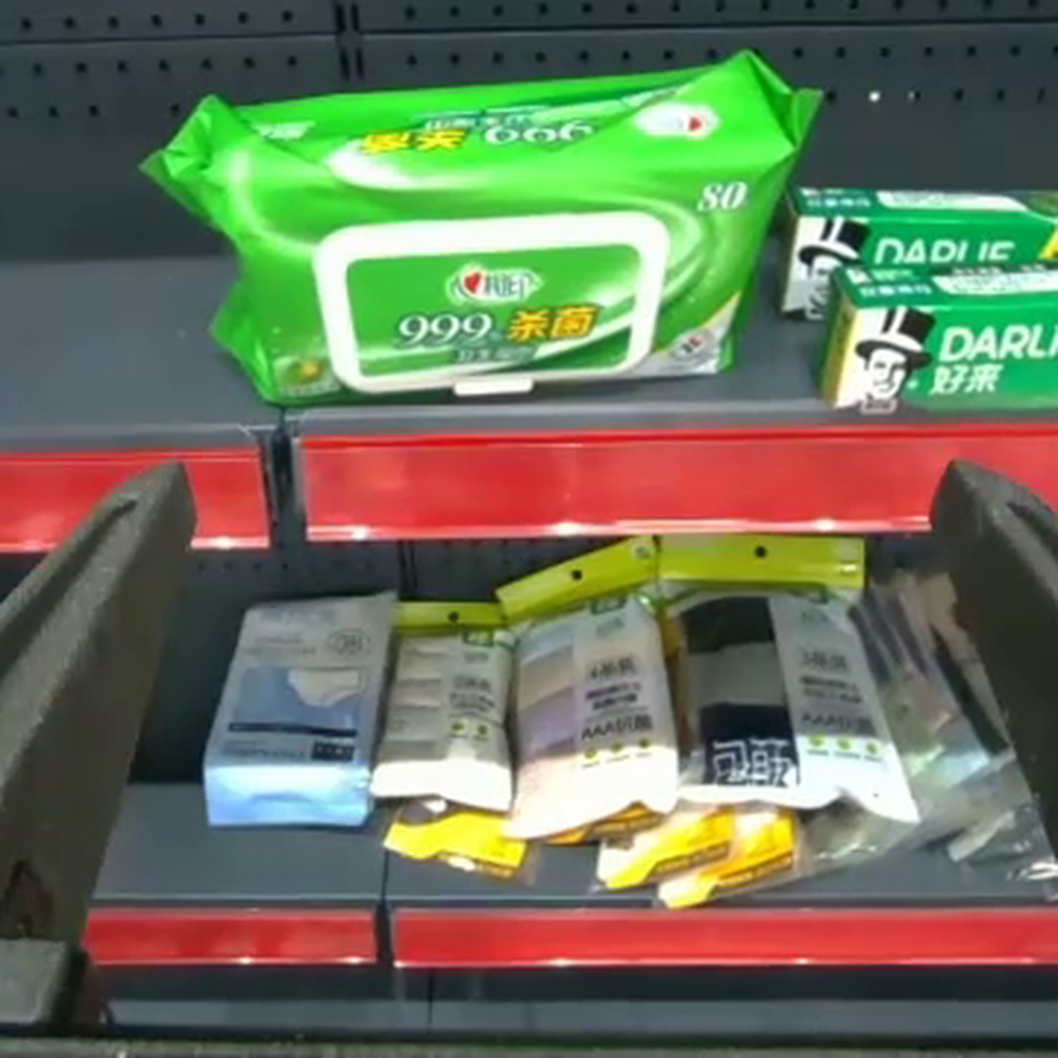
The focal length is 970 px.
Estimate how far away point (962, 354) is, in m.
0.336
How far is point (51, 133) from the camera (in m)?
0.577
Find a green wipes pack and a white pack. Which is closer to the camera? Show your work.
Green wipes pack: pixel (498, 233), depth ≈ 29.5 cm
White pack: pixel (445, 706), depth ≈ 71.8 cm
Comparison: 29.5 < 71.8
Closer to the camera: green wipes pack
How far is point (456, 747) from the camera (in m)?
0.689
